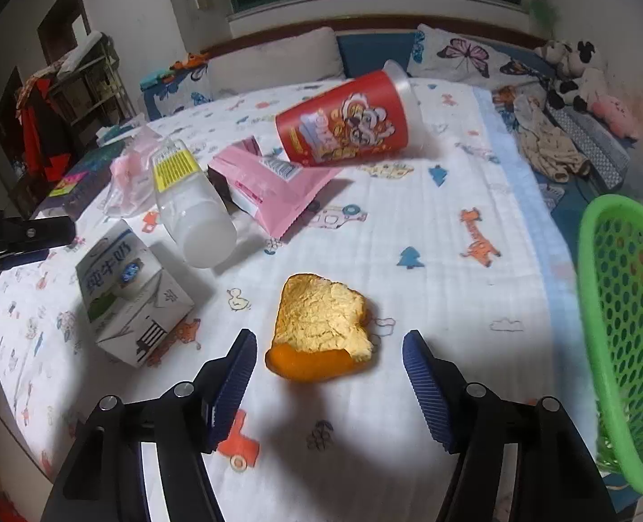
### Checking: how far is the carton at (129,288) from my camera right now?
Around 13.3 cm.

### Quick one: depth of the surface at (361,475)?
Around 9.5 cm.

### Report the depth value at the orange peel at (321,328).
Around 12.5 cm.

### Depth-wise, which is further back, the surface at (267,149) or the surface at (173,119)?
The surface at (173,119).

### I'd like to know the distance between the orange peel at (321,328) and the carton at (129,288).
Around 11.2 cm.

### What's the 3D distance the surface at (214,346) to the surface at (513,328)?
Around 17.1 cm.

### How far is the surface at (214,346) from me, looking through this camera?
Around 15.0 cm.

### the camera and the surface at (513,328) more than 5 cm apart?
Yes.

